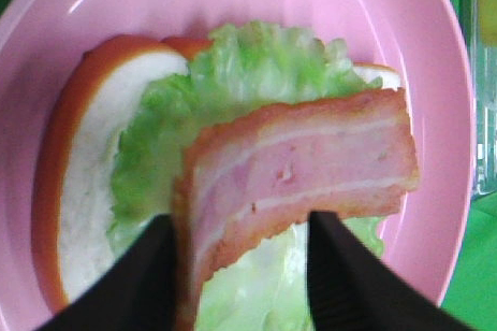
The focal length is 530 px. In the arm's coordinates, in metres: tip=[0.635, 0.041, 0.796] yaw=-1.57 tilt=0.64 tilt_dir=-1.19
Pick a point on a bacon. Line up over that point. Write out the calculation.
Bacon: pixel (297, 169)
Going straight down, the gripper lands at: (214, 235)
Offset right in the image ≈ 0.047 m
Offset up in the image ≈ 0.005 m
Image right, in the arm's axes = (cos(yaw), sin(yaw)) = (cos(-1.57), sin(-1.57)) = (0.001, -1.000)
Image up, in the arm's axes = (-sin(yaw), cos(yaw)) = (1.000, 0.001)
Move = offset right · image right + offset up · image up = 0.047 · (0.001, -1.000) + 0.005 · (1.000, 0.001) = (0.005, -0.047) m
Goal = tip + move = (0.635, 0.041) + (0.005, -0.047) = (0.640, -0.006) m
Length of the move = √(0.005² + (-0.047)²) = 0.047 m
Lined up to begin with (within 0.02 m)? 0.047 ≥ 0.02, so no
